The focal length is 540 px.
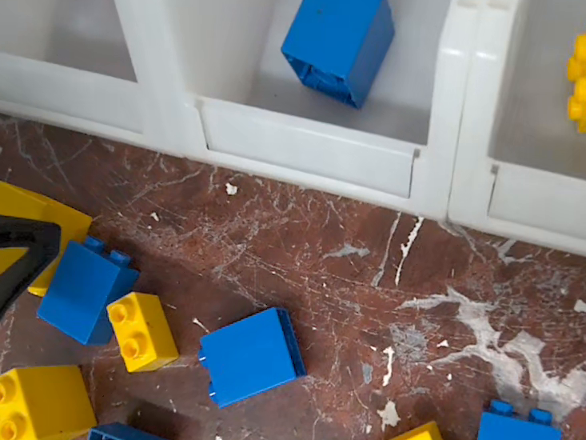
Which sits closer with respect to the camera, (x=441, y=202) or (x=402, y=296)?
(x=441, y=202)

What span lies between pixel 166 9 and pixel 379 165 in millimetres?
91

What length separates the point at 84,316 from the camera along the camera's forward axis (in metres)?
0.274

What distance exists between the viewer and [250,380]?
24.0cm

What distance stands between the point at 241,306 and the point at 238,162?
0.066 metres

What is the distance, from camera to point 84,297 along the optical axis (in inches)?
10.85

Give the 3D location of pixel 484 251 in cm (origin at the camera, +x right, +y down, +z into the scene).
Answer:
(8.5, 1.3, 23.0)

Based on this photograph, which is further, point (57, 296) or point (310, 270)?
point (57, 296)

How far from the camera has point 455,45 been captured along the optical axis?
16.9cm

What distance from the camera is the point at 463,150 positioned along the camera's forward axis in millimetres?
187

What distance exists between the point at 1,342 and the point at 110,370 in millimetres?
65

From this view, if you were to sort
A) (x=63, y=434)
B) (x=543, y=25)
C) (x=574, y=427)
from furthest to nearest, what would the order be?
(x=63, y=434) → (x=543, y=25) → (x=574, y=427)

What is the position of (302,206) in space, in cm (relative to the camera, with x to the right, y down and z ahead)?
(0.6, -0.5, 26.3)

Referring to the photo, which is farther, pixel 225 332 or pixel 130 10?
pixel 225 332

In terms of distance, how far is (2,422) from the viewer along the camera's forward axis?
9.71 inches

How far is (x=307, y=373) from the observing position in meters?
0.247

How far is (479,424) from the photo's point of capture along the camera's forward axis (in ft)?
0.710

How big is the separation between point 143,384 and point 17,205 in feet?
0.315

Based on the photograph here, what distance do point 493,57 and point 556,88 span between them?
0.084m

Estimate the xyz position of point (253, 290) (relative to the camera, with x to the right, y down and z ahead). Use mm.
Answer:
(-17, 33, 264)

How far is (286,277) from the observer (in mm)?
259

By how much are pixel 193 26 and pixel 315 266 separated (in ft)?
0.342

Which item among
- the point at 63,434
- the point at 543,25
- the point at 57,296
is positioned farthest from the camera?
the point at 57,296
